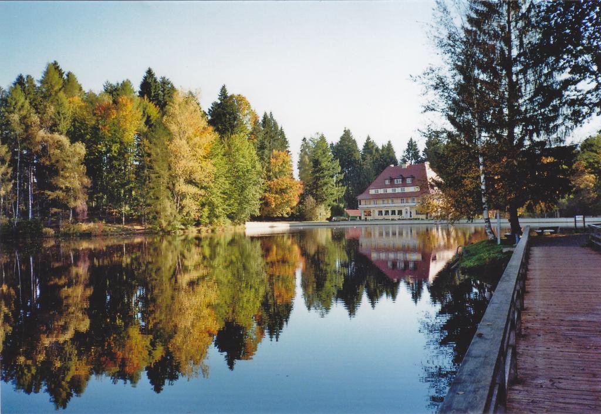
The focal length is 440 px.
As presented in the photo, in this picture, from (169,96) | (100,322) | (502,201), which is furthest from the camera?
(169,96)

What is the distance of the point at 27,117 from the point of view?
39.4m

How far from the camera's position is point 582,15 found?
11.3 metres

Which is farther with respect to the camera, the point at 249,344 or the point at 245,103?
the point at 245,103

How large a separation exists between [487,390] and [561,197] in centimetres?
1965

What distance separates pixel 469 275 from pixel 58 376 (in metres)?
13.3

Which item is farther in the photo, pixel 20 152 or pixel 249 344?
pixel 20 152

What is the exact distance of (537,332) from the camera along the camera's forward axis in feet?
19.9

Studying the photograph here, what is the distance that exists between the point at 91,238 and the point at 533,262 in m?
36.0

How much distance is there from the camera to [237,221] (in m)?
53.1

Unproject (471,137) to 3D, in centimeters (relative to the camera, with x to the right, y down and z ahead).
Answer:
(722, -292, 1855)

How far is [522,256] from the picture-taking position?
28.5 ft

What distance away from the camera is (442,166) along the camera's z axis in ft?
66.1

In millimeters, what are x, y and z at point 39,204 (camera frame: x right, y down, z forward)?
(-25617, -230, 43031)

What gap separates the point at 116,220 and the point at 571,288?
46463 millimetres

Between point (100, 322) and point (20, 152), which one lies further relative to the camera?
point (20, 152)

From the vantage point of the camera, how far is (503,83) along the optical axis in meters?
18.7

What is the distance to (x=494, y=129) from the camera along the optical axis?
1786 cm

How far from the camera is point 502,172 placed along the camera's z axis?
16.9m

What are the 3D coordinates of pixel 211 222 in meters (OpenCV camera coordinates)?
(-9.65, 1.72, 47.69)

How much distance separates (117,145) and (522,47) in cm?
4160

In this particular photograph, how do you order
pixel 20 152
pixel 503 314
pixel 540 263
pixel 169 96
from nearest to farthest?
pixel 503 314
pixel 540 263
pixel 20 152
pixel 169 96

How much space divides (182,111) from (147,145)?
240 inches
